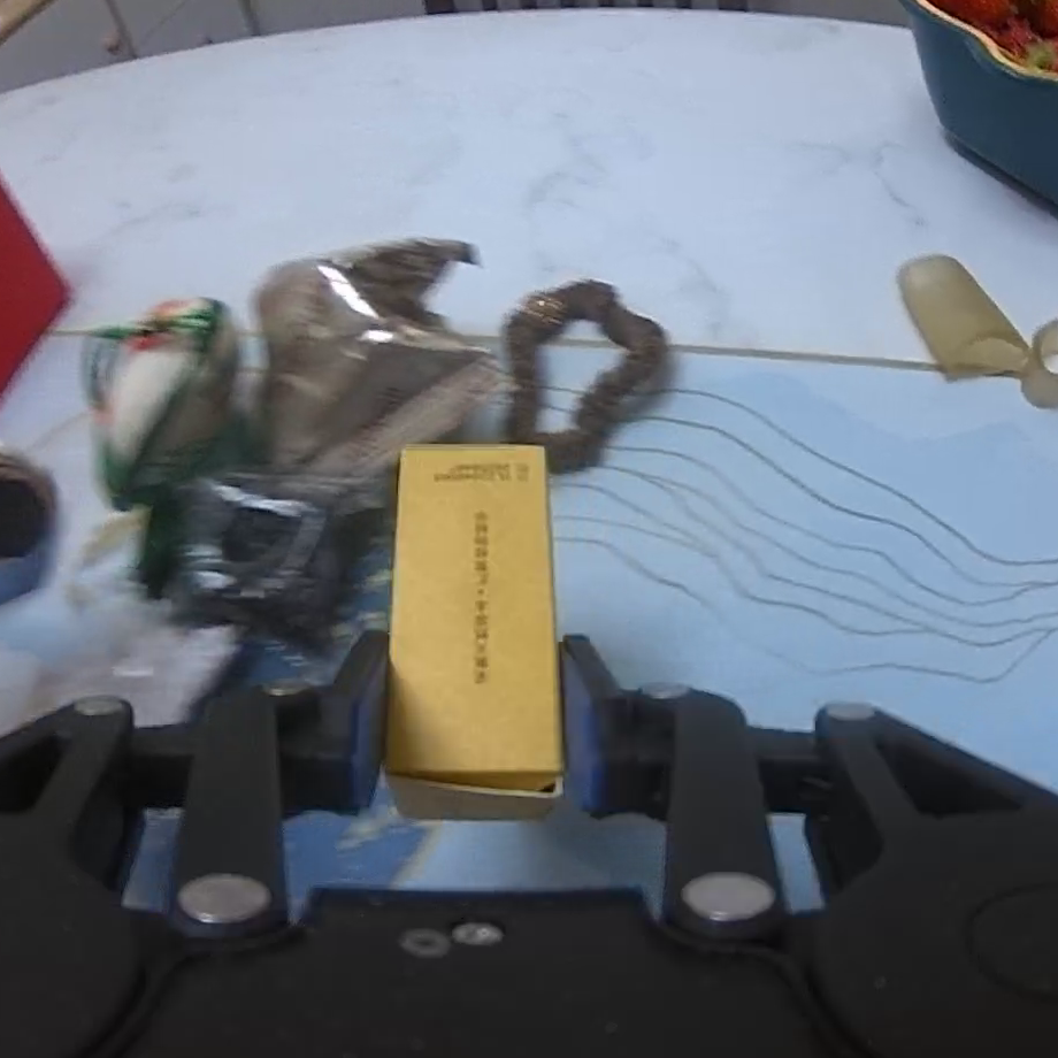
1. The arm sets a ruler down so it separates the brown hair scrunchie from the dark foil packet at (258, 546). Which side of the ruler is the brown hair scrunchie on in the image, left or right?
Right
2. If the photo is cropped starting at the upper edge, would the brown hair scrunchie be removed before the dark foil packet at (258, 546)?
Yes
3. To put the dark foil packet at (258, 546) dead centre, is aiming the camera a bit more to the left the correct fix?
Yes
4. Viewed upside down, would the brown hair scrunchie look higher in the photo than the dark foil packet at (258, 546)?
No
